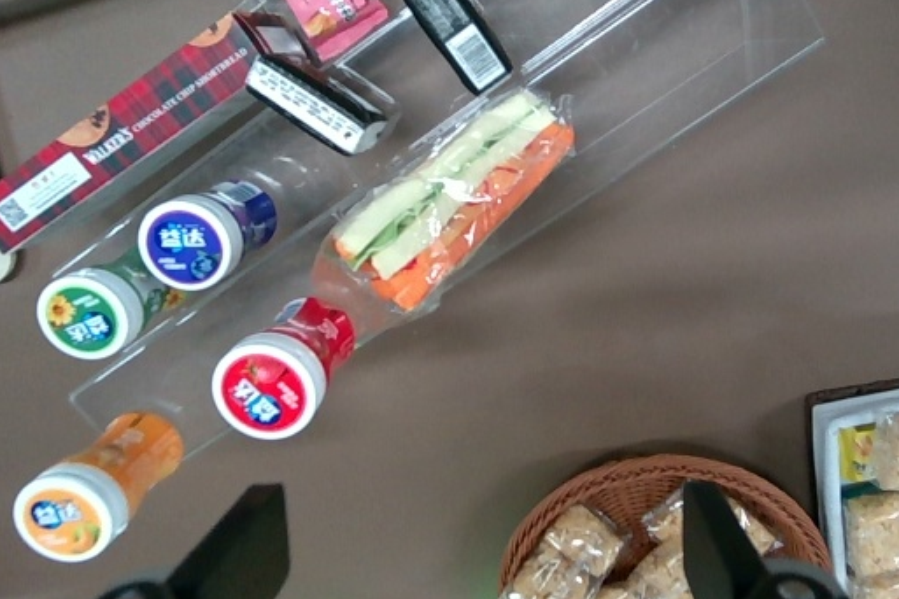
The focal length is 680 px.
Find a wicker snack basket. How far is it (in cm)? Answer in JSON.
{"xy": [624, 491], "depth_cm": 60.5}
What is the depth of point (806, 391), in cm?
59.3
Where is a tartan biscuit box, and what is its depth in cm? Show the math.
Pixel: (193, 88)
Opposite edges: (112, 99), (154, 157)
Size in pixels = sqrt((154 - 112)^2 + (157 - 99)^2) = 72 px
Actual size ≈ 4.3 cm
Depth = focal length * actual size / size in pixels = 680 * 4.3 / 72 = 40.6 cm
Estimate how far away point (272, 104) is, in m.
0.393
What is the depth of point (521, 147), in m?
0.361
